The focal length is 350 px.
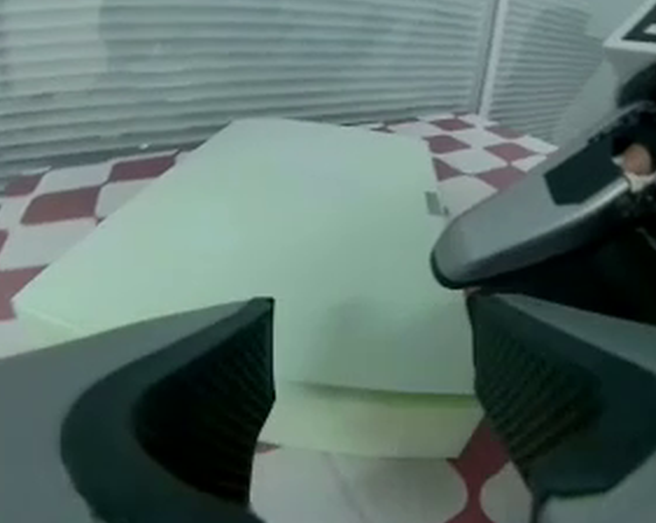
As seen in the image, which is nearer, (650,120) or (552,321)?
(552,321)

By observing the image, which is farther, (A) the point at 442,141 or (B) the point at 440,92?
(B) the point at 440,92

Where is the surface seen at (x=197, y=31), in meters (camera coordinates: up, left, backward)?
(0.307, 0.198, -0.416)

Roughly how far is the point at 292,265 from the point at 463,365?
0.347ft

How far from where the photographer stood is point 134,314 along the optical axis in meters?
0.18

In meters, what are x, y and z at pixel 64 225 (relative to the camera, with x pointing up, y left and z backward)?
(0.019, 0.269, -0.331)

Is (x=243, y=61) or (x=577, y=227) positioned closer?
(x=577, y=227)

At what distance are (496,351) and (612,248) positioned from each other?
0.311 feet

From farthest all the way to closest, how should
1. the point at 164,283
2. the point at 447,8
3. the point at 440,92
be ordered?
1. the point at 440,92
2. the point at 447,8
3. the point at 164,283

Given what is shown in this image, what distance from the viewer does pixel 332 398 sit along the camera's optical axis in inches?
6.38

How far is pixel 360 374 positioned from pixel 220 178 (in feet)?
0.66

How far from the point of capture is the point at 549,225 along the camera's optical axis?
119mm

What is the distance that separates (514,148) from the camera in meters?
0.51

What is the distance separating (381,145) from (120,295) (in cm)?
27.7

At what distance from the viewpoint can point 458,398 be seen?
154 mm

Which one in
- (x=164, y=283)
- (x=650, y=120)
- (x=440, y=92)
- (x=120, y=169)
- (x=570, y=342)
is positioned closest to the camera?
(x=570, y=342)

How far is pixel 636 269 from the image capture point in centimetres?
12.4

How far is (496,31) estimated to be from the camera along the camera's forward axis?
579mm

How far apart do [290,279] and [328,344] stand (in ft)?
0.15

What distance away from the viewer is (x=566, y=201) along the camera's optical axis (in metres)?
0.12

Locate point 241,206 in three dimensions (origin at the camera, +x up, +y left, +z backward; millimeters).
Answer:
(38, 63, -256)

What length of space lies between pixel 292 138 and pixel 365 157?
0.281 feet

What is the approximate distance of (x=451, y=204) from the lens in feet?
1.26
